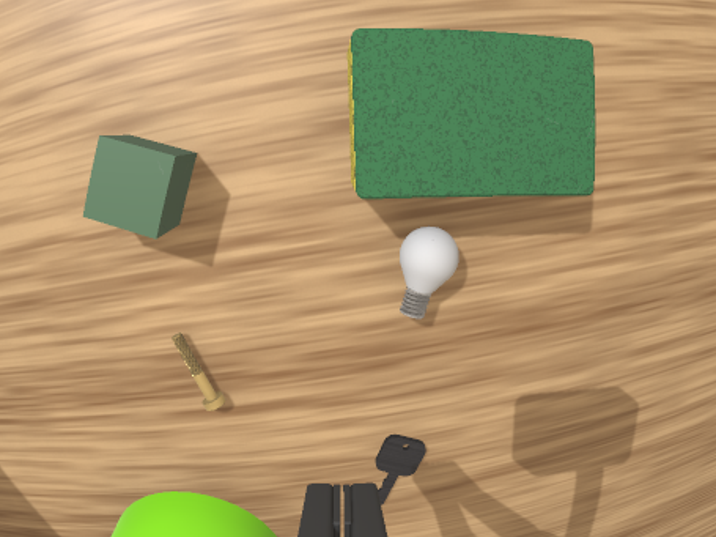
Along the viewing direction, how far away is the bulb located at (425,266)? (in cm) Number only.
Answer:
20.6
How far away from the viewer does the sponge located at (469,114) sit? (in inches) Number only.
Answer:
6.9
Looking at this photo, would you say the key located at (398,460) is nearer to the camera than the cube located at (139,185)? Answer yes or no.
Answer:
No.
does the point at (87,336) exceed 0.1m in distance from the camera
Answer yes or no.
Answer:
Yes.
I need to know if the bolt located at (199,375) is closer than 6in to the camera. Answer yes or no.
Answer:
No.
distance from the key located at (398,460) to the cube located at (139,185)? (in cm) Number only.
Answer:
18.8
